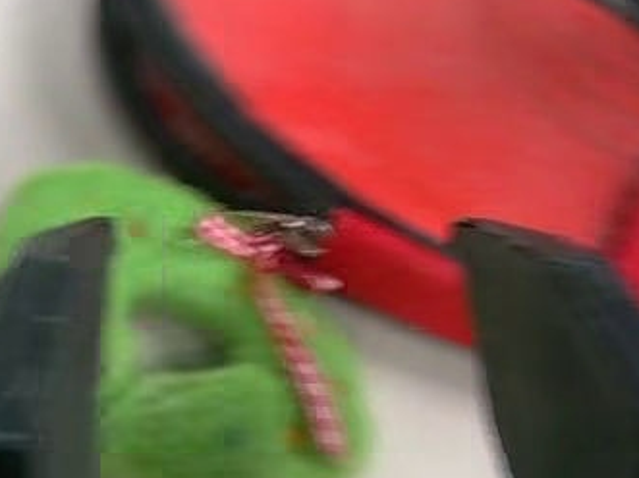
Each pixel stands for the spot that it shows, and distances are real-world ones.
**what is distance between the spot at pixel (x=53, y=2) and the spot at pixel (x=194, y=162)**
About 76 millimetres.

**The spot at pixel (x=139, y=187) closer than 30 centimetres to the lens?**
Yep.

